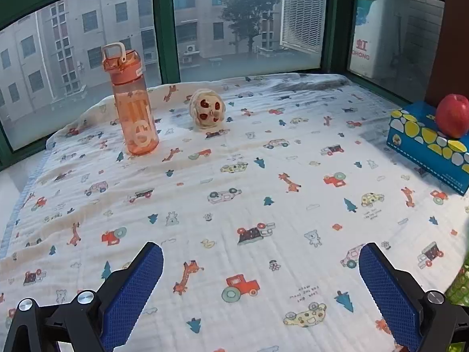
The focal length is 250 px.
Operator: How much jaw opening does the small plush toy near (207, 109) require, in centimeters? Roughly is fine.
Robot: 8 cm
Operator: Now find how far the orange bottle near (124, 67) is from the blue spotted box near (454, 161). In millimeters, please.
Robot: 627 mm
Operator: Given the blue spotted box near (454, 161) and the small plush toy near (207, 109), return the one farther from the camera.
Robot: the small plush toy
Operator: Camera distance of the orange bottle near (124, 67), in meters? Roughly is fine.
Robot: 0.36 m
